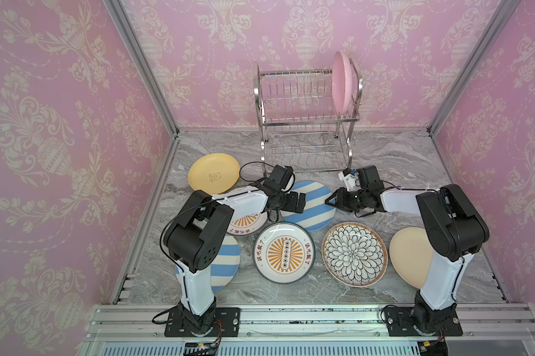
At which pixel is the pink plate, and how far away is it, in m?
(345, 82), 0.762 m
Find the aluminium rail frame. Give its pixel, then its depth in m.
(309, 335), 0.737 m
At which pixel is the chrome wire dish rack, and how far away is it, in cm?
(300, 131), 123.9 cm
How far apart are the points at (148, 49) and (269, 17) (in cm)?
46.0
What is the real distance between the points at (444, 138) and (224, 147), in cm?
96.9
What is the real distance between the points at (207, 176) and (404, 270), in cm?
77.0
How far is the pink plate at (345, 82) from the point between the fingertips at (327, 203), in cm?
43.9
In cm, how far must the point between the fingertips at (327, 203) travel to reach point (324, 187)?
6.9
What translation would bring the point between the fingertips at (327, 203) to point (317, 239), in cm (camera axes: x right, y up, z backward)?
-4.4, -11.0, 7.2
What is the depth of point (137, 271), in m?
0.858
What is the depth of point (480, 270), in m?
0.844
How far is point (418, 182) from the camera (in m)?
1.054
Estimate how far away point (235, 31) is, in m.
0.924
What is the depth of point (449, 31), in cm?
92.0
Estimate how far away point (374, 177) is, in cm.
82.3
